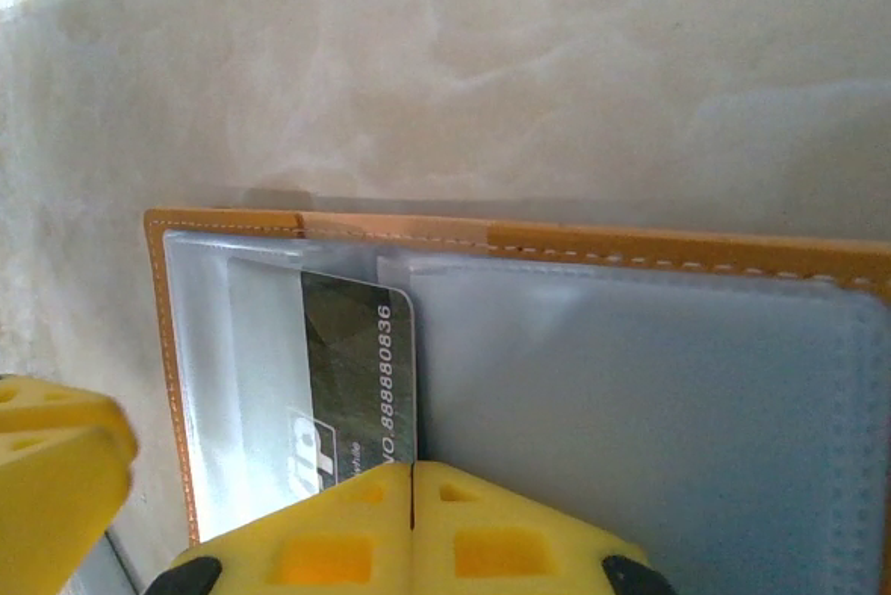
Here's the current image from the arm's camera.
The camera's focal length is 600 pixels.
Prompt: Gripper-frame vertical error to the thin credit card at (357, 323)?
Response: Up by 2 cm.

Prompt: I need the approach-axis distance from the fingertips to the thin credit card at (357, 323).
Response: 2 cm.

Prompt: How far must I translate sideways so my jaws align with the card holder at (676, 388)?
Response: Right by 3 cm.

